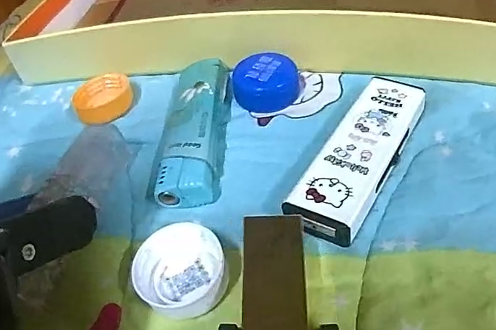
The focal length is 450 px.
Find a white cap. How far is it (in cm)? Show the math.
Location: (179, 267)
Edges: (149, 304), (216, 237)
Apparent size = √((216 − 149)² + (304 − 237)²) = 95 px
Actual size ≈ 3.1 cm
Depth = focal length × actual size / apparent size = 450 × 3.1 / 95 = 14.7 cm
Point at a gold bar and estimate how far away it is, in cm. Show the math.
Location: (275, 326)
Edges: (242, 314), (306, 314)
Apparent size = 306 − 242 = 64 px
Actual size ≈ 1.8 cm
Depth = focal length × actual size / apparent size = 450 × 1.8 / 64 = 12.7 cm
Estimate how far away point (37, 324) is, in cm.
14.3
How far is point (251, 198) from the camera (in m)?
0.164
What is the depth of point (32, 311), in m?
0.146
